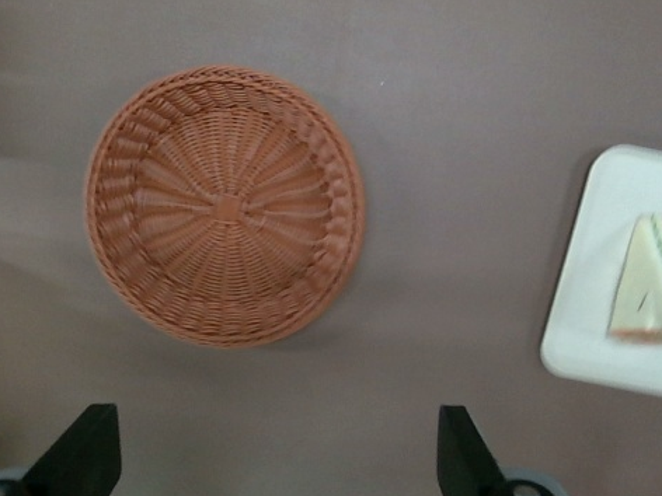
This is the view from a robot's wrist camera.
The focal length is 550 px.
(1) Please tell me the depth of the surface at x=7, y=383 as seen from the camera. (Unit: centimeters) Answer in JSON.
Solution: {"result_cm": 66.5}
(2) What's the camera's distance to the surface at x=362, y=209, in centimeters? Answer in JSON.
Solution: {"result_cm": 55.9}
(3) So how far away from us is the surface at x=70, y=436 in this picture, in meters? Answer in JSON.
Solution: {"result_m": 0.128}
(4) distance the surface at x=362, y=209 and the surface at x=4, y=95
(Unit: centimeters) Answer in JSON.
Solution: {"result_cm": 42.4}
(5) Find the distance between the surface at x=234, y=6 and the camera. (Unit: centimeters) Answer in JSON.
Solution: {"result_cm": 57.9}
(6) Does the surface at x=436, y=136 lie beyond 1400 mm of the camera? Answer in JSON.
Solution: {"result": false}
